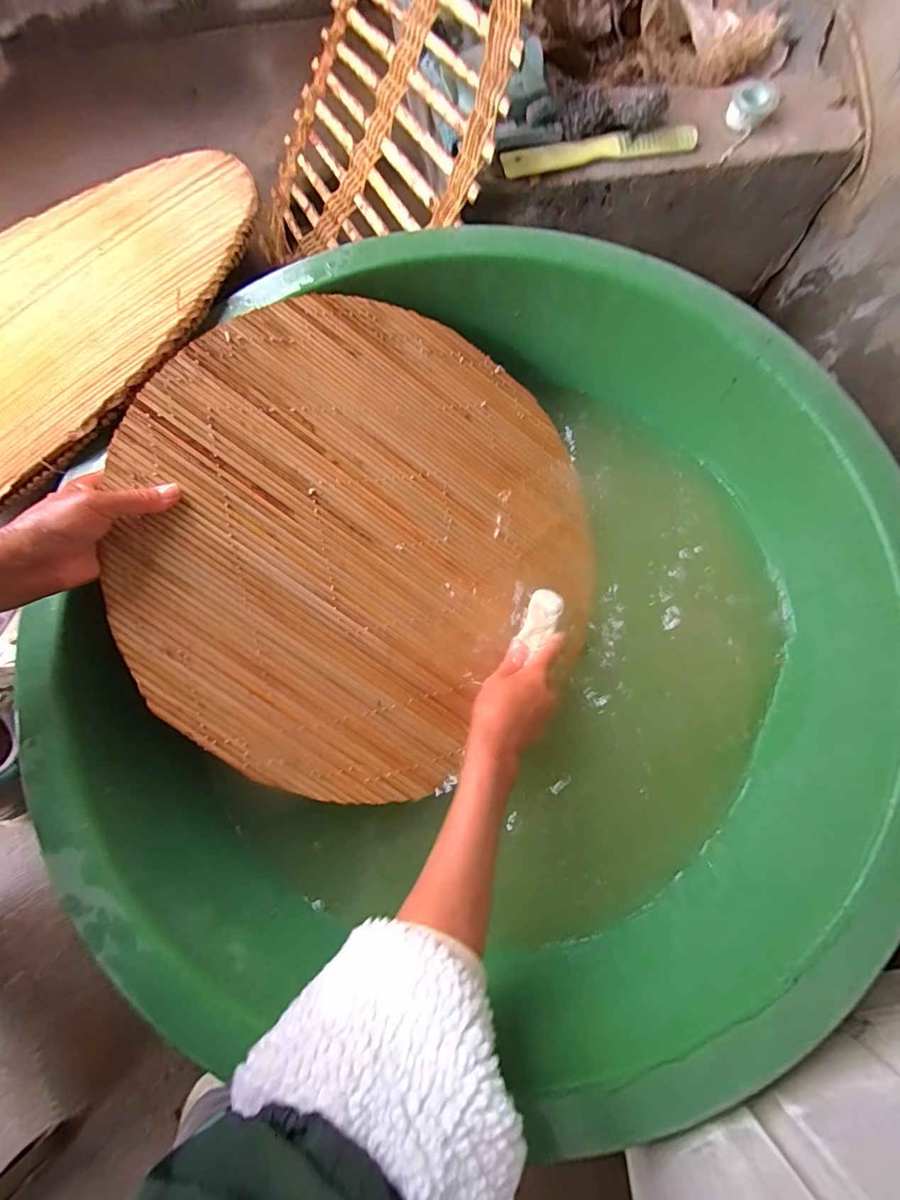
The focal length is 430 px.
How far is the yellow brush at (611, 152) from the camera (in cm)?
46.2
